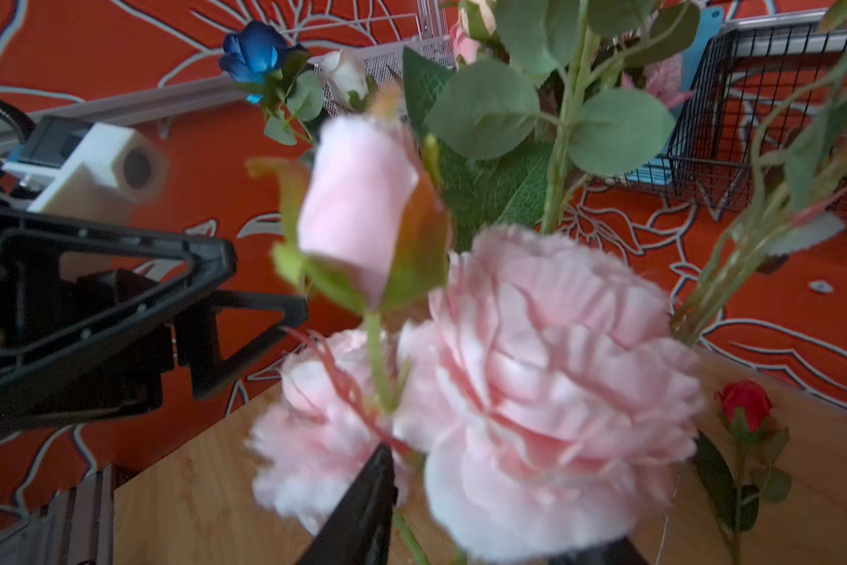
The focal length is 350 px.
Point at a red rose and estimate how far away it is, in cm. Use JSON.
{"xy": [744, 394], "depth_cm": 40.5}
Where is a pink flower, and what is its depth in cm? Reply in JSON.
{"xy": [306, 480], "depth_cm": 8.9}
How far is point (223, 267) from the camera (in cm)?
13.6
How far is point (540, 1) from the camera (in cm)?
10.5
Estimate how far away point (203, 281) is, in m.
0.134
